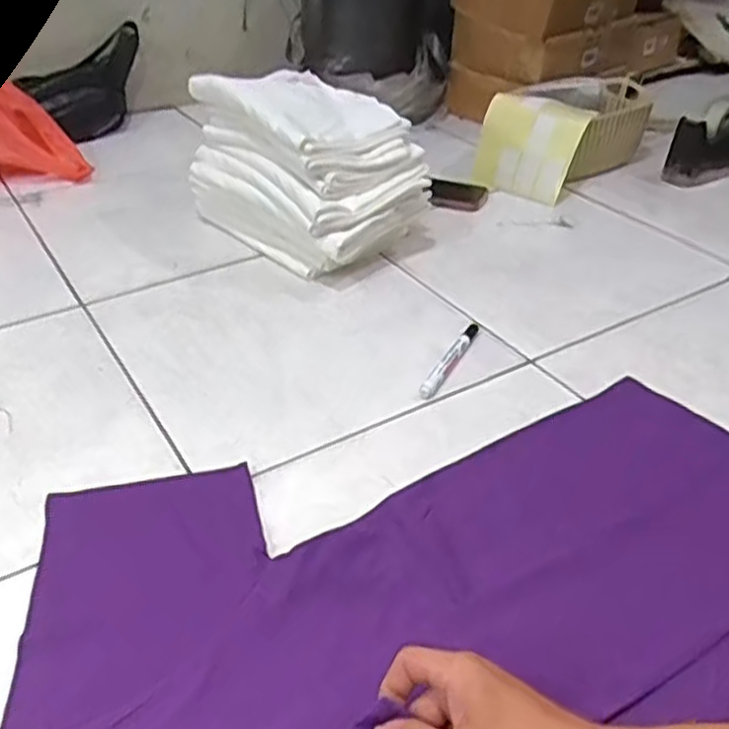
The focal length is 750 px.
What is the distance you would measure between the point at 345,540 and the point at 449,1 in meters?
1.402

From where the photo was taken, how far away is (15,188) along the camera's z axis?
4.340 feet

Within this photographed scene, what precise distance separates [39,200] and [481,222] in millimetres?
754

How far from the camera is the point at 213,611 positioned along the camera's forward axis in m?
0.584

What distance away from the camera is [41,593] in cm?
60.4

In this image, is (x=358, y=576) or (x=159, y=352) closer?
(x=358, y=576)

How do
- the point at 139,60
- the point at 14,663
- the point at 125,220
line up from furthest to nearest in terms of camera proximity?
the point at 139,60 > the point at 125,220 > the point at 14,663

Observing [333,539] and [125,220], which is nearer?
[333,539]

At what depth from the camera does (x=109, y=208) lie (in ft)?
4.269

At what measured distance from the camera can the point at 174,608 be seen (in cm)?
59.0

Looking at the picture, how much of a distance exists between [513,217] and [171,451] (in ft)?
2.401

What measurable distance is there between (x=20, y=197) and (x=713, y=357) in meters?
1.122

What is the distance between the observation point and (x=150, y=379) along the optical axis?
0.850 m

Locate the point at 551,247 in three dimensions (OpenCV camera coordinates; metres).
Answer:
(0.289, -0.180, 1.160)

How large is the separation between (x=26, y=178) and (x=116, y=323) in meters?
0.558

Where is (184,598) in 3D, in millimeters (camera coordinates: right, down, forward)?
(-143, 185, 596)

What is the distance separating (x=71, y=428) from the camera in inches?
30.84

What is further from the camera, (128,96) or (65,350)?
(128,96)

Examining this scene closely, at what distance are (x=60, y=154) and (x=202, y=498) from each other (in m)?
0.948

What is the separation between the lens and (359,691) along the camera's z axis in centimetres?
52.8

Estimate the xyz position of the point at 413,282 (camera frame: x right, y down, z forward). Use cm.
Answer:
(6.9, -11.6, 106.2)

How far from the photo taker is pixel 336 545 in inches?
25.05

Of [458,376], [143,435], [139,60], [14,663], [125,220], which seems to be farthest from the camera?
[139,60]
